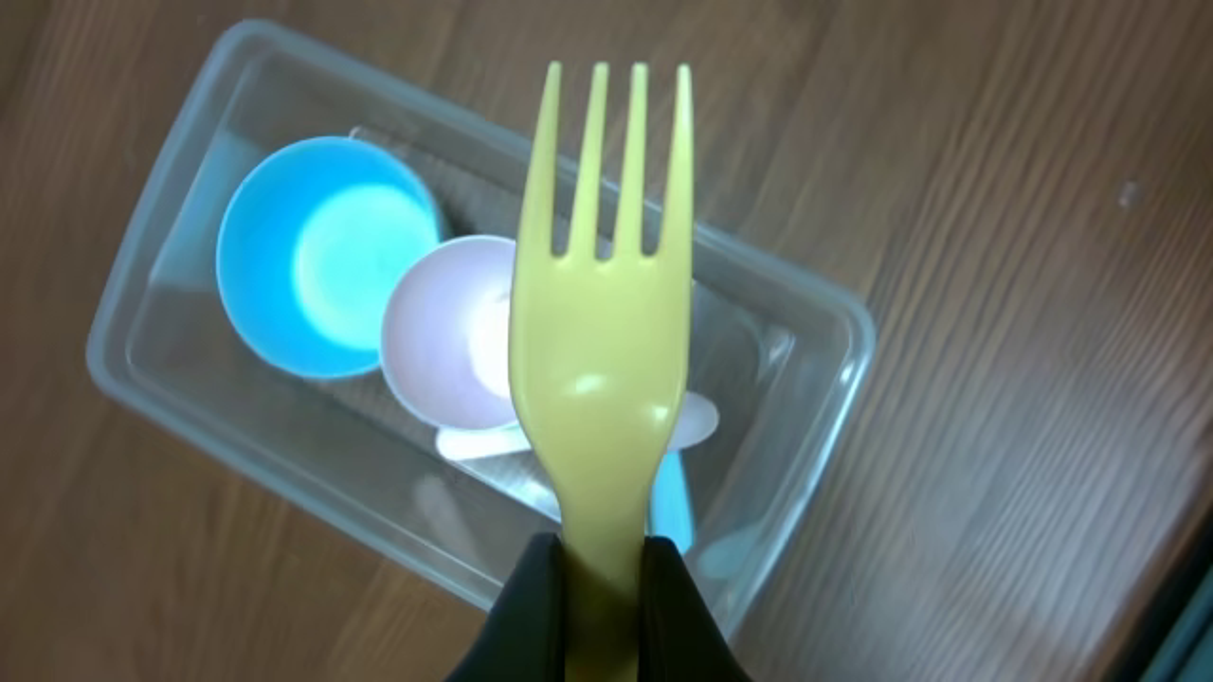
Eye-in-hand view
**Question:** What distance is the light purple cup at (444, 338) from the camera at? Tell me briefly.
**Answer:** The range from the camera to the light purple cup at (444, 338) is 237 mm.

